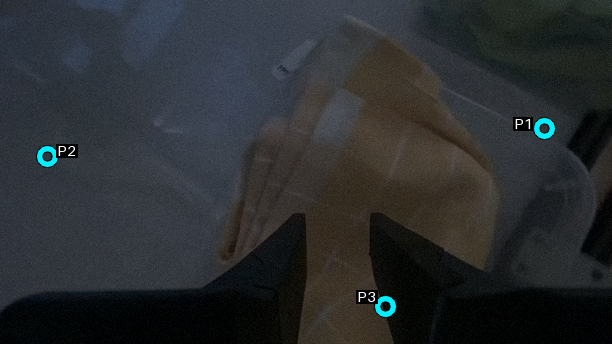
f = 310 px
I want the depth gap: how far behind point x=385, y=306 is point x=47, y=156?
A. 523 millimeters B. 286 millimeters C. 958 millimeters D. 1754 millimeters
B.
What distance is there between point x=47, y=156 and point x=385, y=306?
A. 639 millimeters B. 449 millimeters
B.
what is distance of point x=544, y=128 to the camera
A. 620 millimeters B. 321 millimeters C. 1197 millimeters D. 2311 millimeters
B.
